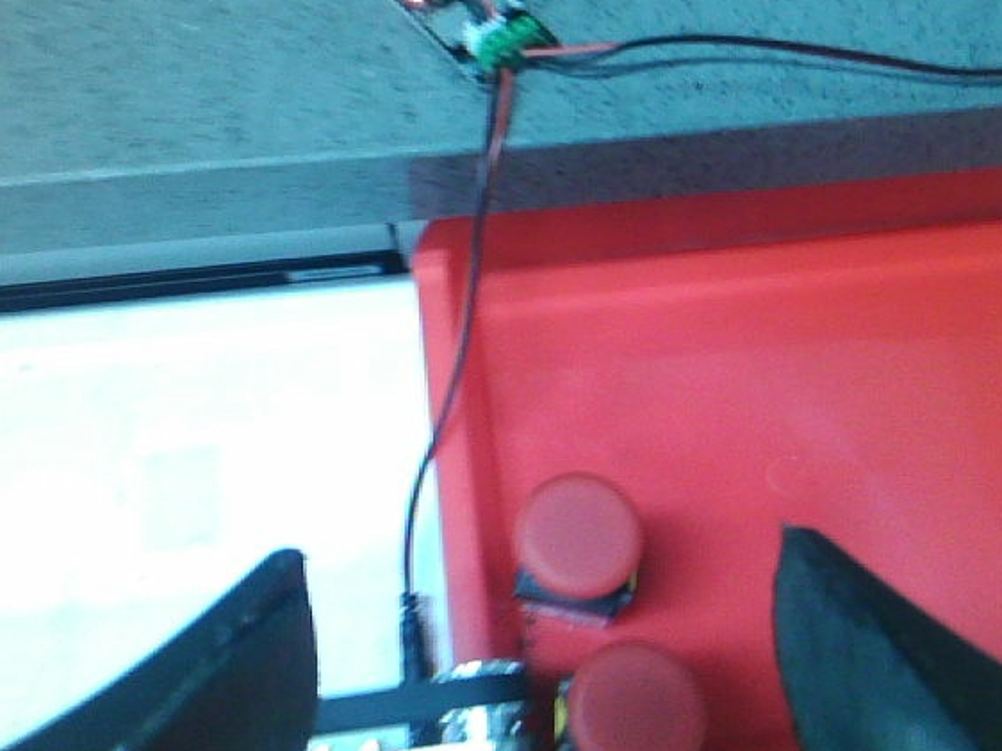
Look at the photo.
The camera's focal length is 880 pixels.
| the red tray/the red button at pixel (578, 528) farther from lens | the red tray |
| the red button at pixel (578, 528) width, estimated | 3.6 cm |
